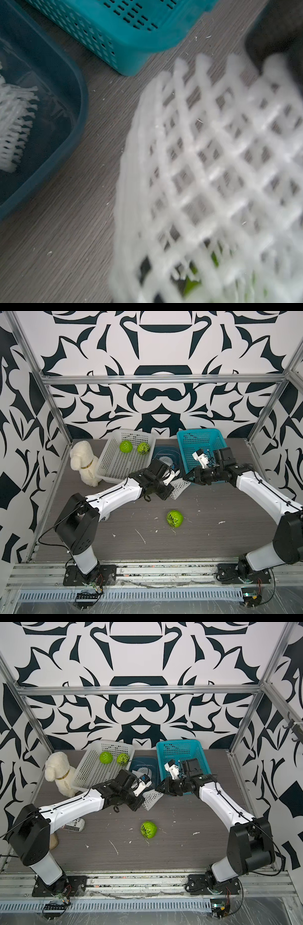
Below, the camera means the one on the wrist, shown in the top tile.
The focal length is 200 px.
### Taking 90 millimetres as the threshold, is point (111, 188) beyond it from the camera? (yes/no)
yes

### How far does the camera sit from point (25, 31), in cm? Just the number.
16.7

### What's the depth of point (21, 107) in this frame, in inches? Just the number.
6.5

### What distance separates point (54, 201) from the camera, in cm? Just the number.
19.3

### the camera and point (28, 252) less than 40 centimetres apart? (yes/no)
yes

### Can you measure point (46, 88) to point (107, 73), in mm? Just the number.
68

